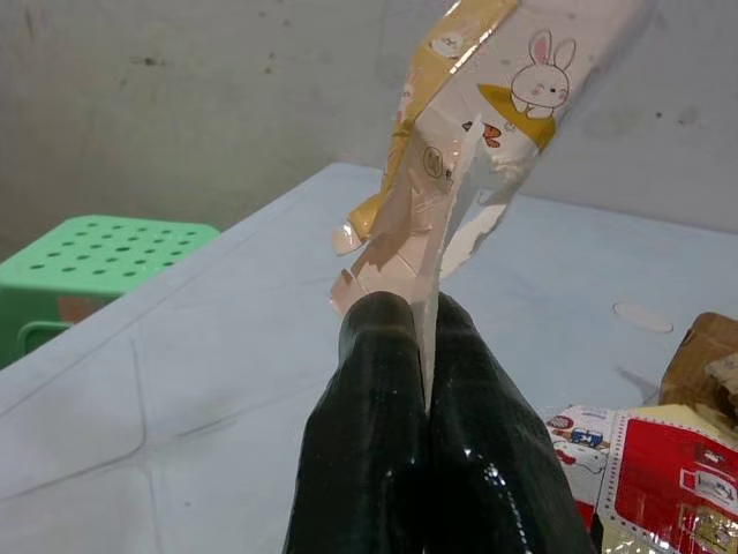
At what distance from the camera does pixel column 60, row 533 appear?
It's 165 millimeters away.
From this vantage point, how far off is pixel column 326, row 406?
It's 67 millimeters away.
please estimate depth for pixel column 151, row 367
Pixel column 151, row 367 sits about 252 millimeters away.
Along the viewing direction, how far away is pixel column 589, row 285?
Close to 446 millimeters.
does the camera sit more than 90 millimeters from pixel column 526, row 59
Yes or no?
yes
